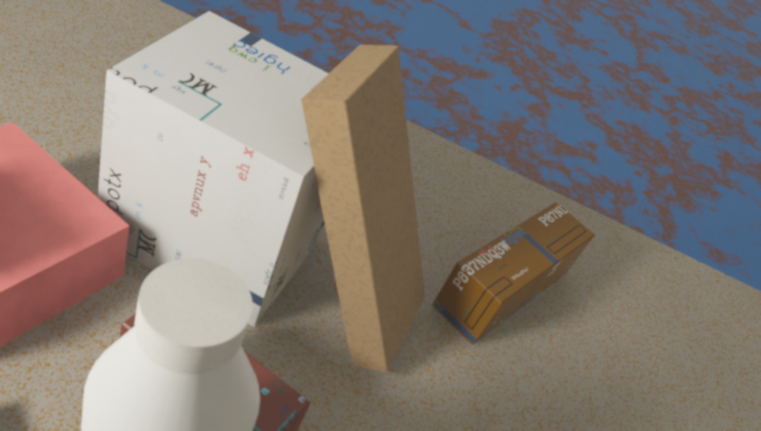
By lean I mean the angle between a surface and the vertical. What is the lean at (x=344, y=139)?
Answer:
about 0°
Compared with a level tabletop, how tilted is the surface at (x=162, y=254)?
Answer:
about 90°
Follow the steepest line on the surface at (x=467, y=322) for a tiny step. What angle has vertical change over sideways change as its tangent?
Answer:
about 90°
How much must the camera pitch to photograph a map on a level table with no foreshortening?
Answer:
about 50°
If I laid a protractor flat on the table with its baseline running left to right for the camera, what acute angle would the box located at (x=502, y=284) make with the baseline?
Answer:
about 45°
